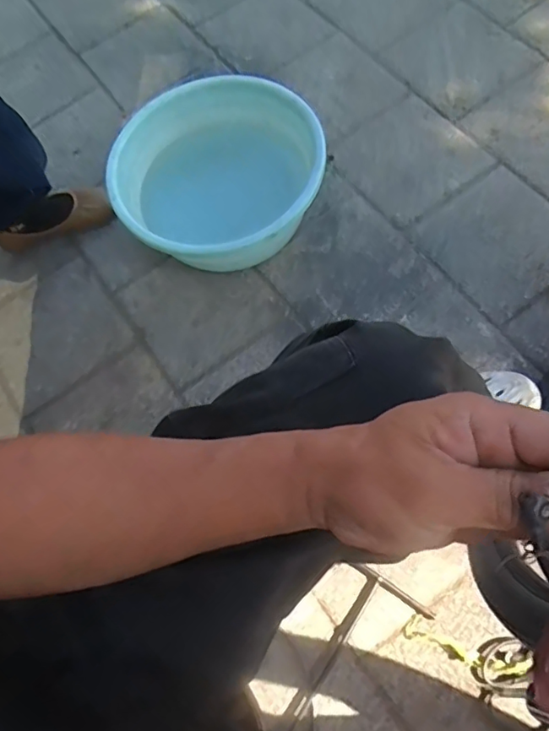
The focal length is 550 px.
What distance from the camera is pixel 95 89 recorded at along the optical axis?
1.118 metres

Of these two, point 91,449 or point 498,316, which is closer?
point 91,449

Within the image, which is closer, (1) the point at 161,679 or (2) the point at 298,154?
(1) the point at 161,679

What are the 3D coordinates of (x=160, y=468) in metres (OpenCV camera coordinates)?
(-0.061, 0.055, 0.295)

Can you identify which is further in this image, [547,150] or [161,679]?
[547,150]

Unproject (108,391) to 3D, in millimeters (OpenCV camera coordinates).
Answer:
(-269, 42, 883)

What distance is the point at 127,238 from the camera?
3.171ft

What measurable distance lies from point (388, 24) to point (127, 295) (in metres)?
0.883

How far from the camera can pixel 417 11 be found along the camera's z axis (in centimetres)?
124.0

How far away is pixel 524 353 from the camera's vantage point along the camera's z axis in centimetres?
84.9

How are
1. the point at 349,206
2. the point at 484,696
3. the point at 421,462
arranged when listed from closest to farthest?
the point at 421,462 < the point at 484,696 < the point at 349,206

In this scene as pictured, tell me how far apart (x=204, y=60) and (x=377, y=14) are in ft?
1.400

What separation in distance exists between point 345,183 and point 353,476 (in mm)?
857

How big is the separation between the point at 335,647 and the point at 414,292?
550 mm

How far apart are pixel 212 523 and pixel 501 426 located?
15.3cm

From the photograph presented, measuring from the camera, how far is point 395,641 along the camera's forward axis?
28.08 inches

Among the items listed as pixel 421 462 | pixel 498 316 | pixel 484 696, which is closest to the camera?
pixel 421 462

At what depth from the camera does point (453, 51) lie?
116.2cm

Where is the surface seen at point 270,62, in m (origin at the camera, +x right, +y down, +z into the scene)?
(-0.008, -0.658, 1.182)

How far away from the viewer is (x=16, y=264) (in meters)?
0.939

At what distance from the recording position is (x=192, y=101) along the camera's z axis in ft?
3.065

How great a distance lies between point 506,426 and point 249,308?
27.31 inches

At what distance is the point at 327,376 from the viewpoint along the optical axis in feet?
1.126
